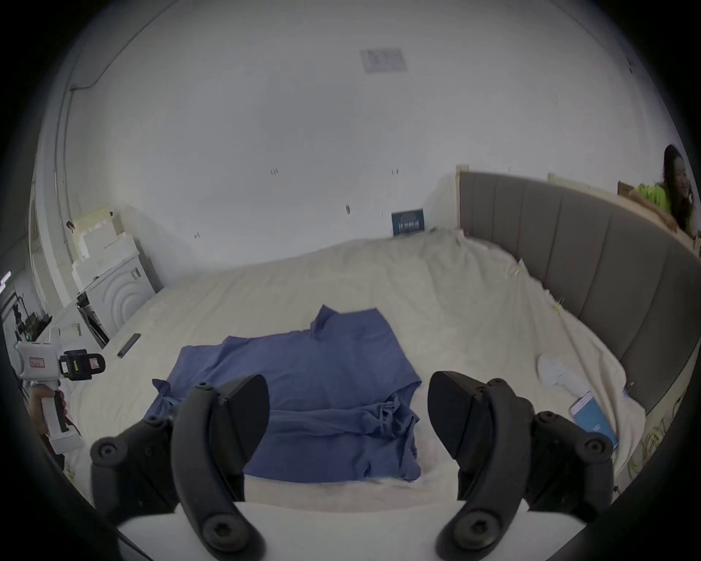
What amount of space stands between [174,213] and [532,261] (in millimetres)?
1849

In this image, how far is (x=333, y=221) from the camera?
108.8 centimetres

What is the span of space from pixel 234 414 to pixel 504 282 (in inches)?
26.25

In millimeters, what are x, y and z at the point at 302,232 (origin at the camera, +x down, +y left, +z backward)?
(-268, 271, -1114)

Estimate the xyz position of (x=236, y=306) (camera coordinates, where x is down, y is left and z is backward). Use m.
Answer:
(0.096, 0.437, -0.710)

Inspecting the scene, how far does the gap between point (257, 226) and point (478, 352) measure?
1.17 m

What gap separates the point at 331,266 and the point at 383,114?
0.81m

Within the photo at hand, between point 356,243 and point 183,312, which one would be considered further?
point 356,243

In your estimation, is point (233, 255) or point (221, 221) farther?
point (233, 255)

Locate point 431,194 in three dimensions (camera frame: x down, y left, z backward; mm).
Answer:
(-469, -439, -1015)

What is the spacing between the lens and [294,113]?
0.80m

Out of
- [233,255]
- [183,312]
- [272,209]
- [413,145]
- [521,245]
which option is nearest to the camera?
[521,245]

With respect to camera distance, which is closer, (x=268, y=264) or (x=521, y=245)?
(x=521, y=245)

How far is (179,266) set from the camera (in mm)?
1194

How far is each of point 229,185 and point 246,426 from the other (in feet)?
4.12

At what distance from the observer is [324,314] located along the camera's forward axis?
0.51 meters

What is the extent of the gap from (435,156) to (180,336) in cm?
141.6

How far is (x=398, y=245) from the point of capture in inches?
36.16

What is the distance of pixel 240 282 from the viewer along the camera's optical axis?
3.002ft

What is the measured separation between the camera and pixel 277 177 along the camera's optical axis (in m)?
0.96

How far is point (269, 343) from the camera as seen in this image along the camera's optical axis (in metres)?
0.50

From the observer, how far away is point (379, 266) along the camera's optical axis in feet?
2.51

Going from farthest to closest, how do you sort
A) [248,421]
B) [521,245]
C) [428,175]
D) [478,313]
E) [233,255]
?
1. [233,255]
2. [428,175]
3. [521,245]
4. [478,313]
5. [248,421]
